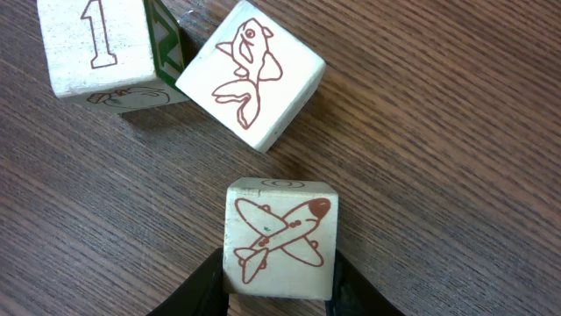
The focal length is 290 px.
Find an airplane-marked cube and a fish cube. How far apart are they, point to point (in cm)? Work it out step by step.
Airplane-marked cube: at (281, 211), depth: about 8.0 cm
Fish cube: at (250, 78), depth: about 7.6 cm
Difference in the image plane: about 3.7 cm
Depth difference = 8.0 - 7.6 = 0.4 cm
Distance = sqrt(difference in the image plane^2 + depth difference^2) = sqrt(3.7^2 + 0.4^2) = 3.7 cm
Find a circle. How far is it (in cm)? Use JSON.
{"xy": [287, 185], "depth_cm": 8.9}
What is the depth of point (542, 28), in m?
0.103
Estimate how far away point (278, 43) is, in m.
0.076
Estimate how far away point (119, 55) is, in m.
0.077
